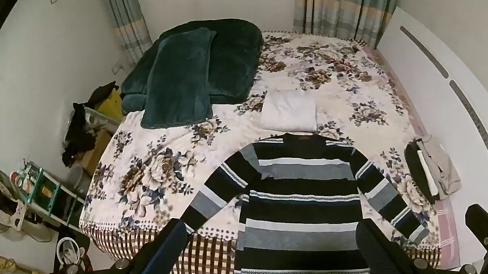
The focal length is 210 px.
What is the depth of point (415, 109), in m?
1.02
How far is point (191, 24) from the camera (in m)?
1.14
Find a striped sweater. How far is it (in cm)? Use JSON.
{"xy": [299, 185], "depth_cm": 75.0}
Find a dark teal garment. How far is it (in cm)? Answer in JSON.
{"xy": [178, 90], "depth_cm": 92.0}
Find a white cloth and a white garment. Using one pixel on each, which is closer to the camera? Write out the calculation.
White cloth: pixel (288, 111), depth ~ 90.4 cm
White garment: pixel (433, 189), depth ~ 69.3 cm
Compare the depths: 69.3 < 90.4
Closer to the camera: white garment
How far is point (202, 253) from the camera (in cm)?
62.1
